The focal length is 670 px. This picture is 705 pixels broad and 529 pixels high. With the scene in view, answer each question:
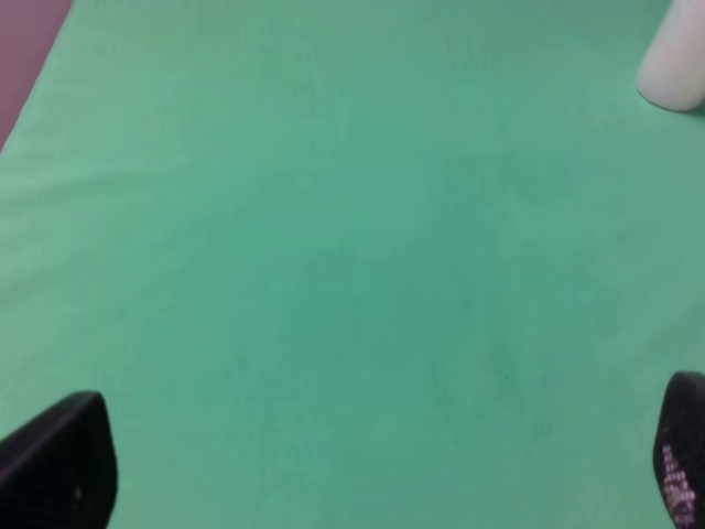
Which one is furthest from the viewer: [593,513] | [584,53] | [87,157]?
[584,53]

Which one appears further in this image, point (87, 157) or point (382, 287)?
point (87, 157)

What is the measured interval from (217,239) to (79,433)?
1.007 feet

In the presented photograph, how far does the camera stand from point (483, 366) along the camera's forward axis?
363mm

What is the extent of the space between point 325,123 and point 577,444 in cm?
25.1

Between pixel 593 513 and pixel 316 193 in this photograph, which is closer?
pixel 593 513

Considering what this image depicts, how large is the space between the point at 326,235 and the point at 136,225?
0.115 meters

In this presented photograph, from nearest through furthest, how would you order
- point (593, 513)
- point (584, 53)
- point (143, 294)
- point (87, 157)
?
point (593, 513)
point (143, 294)
point (87, 157)
point (584, 53)

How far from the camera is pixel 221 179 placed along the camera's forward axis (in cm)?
42.4

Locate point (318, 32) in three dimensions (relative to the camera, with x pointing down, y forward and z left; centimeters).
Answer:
(-16.7, 49.4, 2.4)

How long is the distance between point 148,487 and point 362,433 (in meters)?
0.108

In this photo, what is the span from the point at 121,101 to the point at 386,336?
0.800 ft

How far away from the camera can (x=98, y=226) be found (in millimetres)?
404

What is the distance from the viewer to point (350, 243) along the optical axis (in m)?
0.402

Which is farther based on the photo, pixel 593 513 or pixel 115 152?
pixel 115 152

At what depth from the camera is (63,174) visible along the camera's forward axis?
0.423m

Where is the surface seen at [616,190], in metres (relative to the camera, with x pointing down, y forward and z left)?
(-0.045, 0.426, -0.167)

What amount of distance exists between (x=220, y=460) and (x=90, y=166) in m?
0.208

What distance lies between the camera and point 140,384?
0.354 metres

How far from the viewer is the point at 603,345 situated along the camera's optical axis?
371 mm

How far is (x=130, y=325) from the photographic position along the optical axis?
1.219 ft

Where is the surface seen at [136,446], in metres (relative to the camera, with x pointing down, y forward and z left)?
(0.093, 0.338, 0.108)

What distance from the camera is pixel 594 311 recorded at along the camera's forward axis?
0.382 meters
